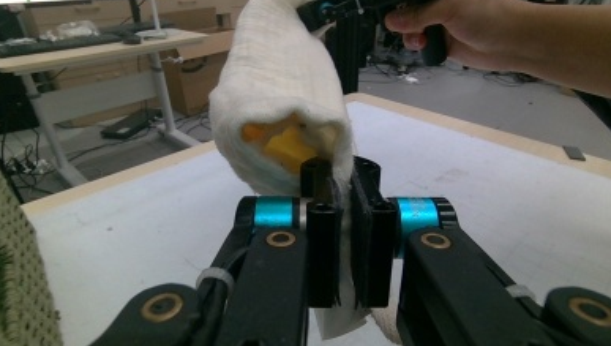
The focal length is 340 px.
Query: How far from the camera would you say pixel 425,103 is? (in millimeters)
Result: 2560 mm
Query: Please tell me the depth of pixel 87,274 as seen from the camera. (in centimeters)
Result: 32.3 cm
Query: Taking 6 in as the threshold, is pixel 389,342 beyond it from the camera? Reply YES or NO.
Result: YES
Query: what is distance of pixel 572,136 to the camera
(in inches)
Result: 80.4 in
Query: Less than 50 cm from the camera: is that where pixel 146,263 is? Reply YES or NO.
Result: YES
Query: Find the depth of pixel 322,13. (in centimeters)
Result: 29.8 cm
